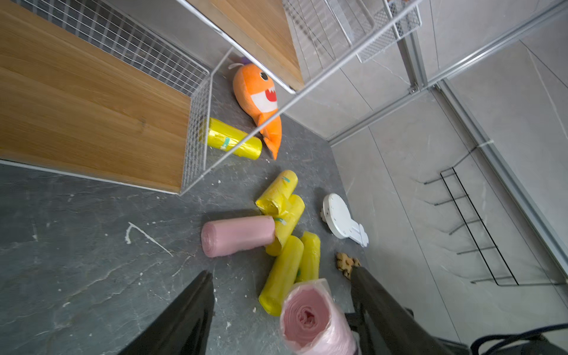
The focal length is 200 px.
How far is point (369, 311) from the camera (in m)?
0.078
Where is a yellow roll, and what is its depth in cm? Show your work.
Position in the image: (281, 279)
Edge pixels: (270, 270), (294, 280)
Size in the image = √((294 - 270)² + (280 - 270)²) = 26 px
Actual size ≈ 4.6 cm
Depth = focal length × actual size / size in the image = 200 × 4.6 / 26 = 35.4 cm
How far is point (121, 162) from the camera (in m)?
0.264
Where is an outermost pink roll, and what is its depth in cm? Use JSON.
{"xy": [227, 235], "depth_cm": 30.4}
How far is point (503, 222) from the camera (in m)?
0.594
